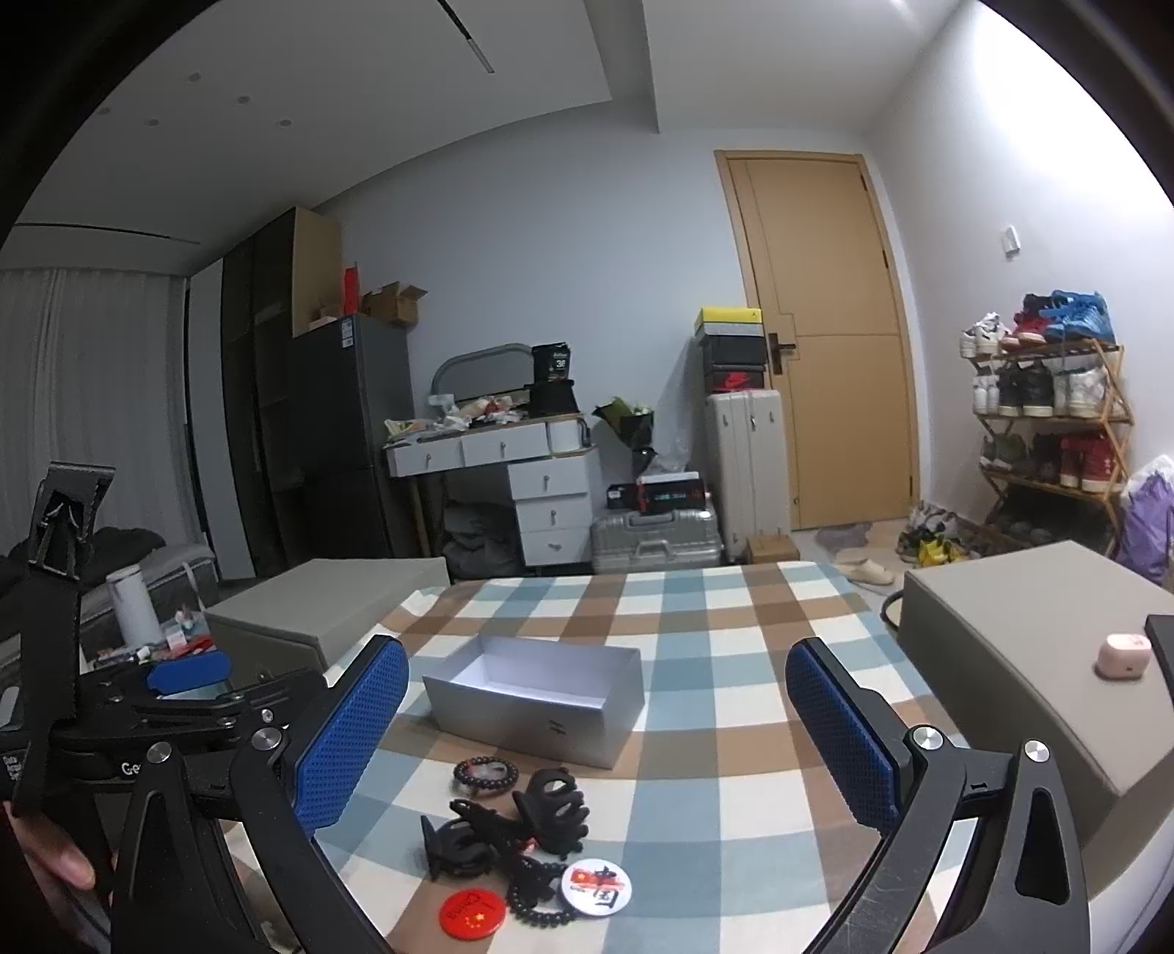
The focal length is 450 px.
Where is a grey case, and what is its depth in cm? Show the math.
Pixel: (629, 541)
Endpoints: (592, 543), (719, 536)
Apparent size = √((719 − 592)² + (543 − 536)²) = 127 px
Physical size ≈ 46.9 cm
Depth = focal length × physical size ÷ apparent size = 450 × 46.9 ÷ 127 = 166.2 cm
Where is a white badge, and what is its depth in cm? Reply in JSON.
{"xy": [596, 886], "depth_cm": 19.8}
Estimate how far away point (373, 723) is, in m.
0.082
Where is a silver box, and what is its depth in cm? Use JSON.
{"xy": [588, 723], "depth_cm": 31.2}
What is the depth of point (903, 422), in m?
2.030
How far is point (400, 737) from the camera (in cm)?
37.3
